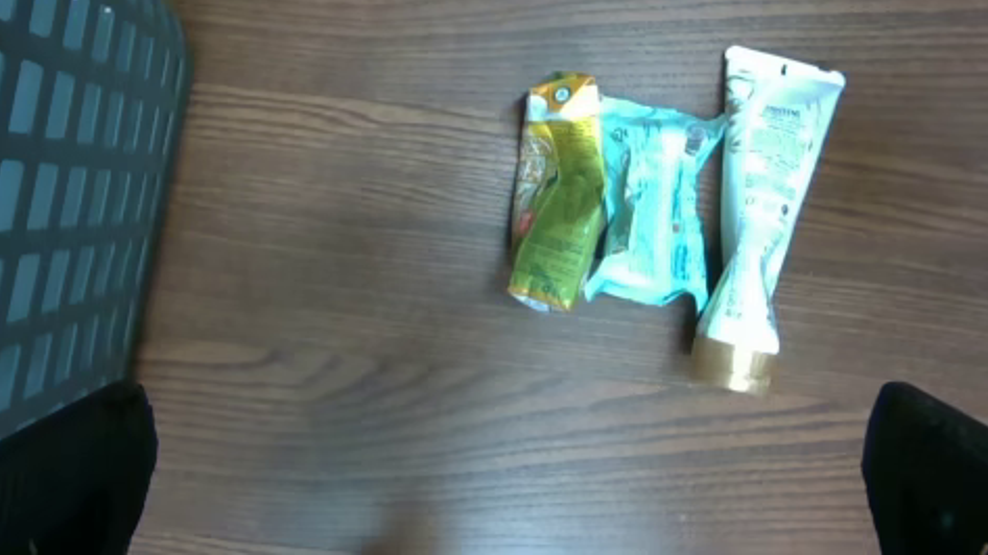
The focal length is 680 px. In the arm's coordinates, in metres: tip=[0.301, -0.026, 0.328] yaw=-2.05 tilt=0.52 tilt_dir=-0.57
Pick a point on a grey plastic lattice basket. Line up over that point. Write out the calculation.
Grey plastic lattice basket: pixel (9, 67)
Where the gripper would land: (467, 268)
Error right in the picture ≈ -0.159 m
Error up in the picture ≈ 0.080 m
Picture right, in the arm's axes = (cos(yaw), sin(yaw)) = (cos(-2.05), sin(-2.05)) = (-0.461, -0.887)
Picture up, in the arm's axes = (-sin(yaw), cos(yaw)) = (0.887, -0.461)
Move = error right × picture right + error up × picture up = -0.159 × (-0.461, -0.887) + 0.080 × (0.887, -0.461) = (0.144, 0.104) m
Goal = tip + move = (0.301, -0.026) + (0.144, 0.104) = (0.445, 0.078) m
Distance to move = √(0.144² + 0.104²) = 0.178 m
Lined up before the move (within 0.02 m)? 0.178 ≥ 0.02, so no
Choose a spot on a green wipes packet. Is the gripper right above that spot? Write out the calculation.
Green wipes packet: pixel (659, 140)
Where the gripper would land: (467, 268)
Error right in the picture ≈ 0.113 m
Error up in the picture ≈ 0.078 m
Picture right, in the arm's axes = (cos(yaw), sin(yaw)) = (cos(-2.05), sin(-2.05)) = (-0.461, -0.887)
Picture up, in the arm's axes = (-sin(yaw), cos(yaw)) = (0.887, -0.461)
Move = error right × picture right + error up × picture up = 0.113 × (-0.461, -0.887) + 0.078 × (0.887, -0.461) = (0.017, -0.136) m
Goal = tip + move = (0.301, -0.026) + (0.017, -0.136) = (0.318, -0.162) m
Distance to move = √(0.017² + (-0.136)²) = 0.137 m
Lined up (within 0.02 m)? 0.137 ≥ 0.02, so no
